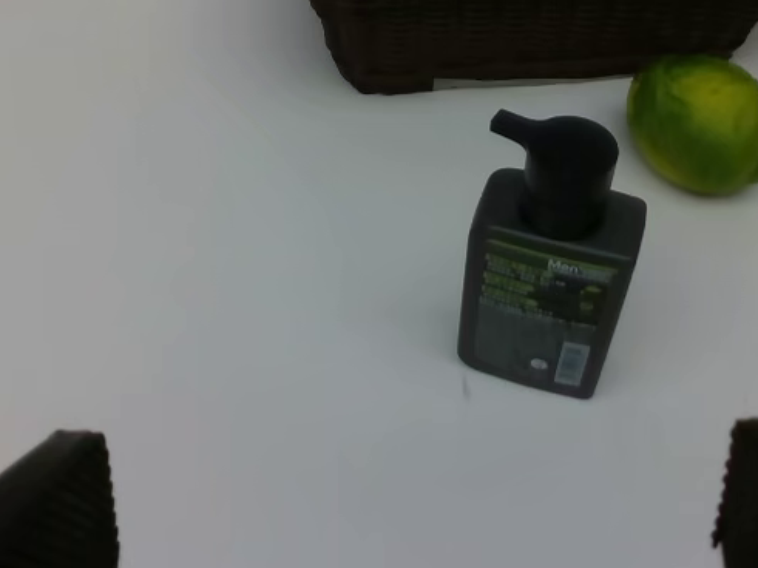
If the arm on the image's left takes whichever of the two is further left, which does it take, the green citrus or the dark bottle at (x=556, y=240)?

The dark bottle

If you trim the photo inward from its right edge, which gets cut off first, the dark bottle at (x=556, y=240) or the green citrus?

The green citrus

